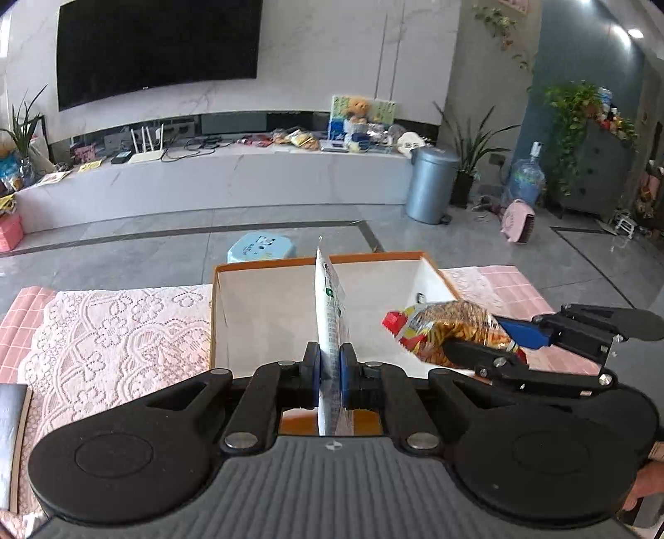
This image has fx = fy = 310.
hey which is further back, the grey bin at (429, 184) or the blue stool at (261, 246)
The grey bin
hey which is further back, the open orange-rimmed white box at (265, 314) or the point at (470, 40)
The point at (470, 40)
hey which is further back, the flat white snack packet at (329, 307) or the point at (336, 229)
The point at (336, 229)
hey which is further back, the point at (482, 144) or the point at (213, 219)
The point at (482, 144)
hey which is further back, the point at (179, 60) or the point at (581, 260)
The point at (581, 260)
How far away does the point at (330, 146) sit from the point where this was shot?
1.6 meters
Between the open orange-rimmed white box at (265, 314) and the blue stool at (261, 246), what's the distance?
0.7 meters
